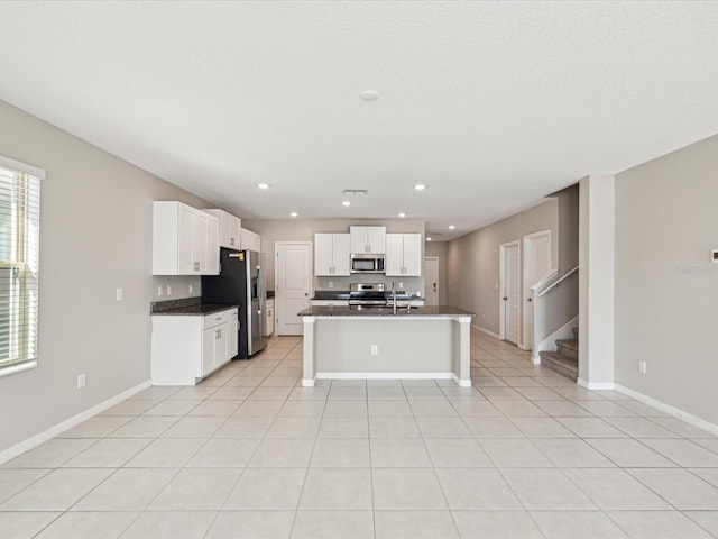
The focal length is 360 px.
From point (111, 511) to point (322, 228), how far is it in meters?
6.10

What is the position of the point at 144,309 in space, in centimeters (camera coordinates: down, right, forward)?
(46, -247, 418)

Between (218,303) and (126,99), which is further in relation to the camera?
(218,303)

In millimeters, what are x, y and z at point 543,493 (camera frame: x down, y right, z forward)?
(1356, 1118, 2203)

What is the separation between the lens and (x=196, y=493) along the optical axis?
7.22 ft

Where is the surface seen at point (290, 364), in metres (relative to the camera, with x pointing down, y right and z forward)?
(1.41, -1.02, 5.39)

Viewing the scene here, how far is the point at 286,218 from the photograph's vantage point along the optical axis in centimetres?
750

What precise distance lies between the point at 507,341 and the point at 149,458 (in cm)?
648

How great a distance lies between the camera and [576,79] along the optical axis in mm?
2172

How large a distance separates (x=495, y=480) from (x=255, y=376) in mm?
3280

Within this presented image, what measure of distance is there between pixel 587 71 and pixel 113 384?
4.72 meters

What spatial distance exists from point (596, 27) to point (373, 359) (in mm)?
3910

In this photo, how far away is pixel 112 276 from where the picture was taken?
3.66 metres

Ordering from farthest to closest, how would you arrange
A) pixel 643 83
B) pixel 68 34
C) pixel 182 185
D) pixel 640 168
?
1. pixel 182 185
2. pixel 640 168
3. pixel 643 83
4. pixel 68 34

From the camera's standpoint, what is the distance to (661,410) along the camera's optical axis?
3.54 meters

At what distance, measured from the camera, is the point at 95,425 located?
10.5 ft

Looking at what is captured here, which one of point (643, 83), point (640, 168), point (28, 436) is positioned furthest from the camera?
point (640, 168)

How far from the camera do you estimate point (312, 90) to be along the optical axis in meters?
2.33

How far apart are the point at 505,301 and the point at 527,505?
18.9ft

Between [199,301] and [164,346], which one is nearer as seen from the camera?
[164,346]

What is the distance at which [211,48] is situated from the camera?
6.26 ft

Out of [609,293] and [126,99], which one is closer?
[126,99]

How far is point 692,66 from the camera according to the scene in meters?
2.04
